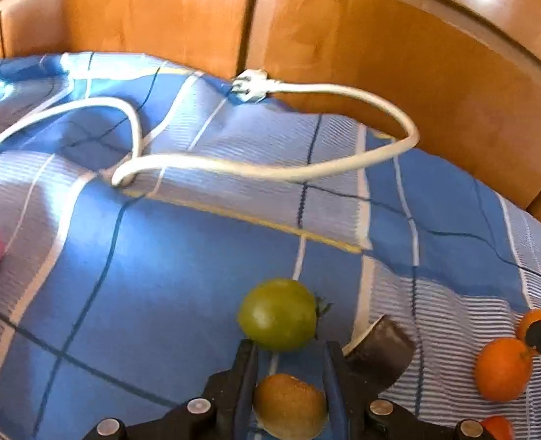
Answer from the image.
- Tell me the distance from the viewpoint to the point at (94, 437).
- around 5 cm
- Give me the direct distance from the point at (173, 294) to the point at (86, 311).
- around 5 cm
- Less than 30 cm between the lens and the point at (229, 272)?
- yes
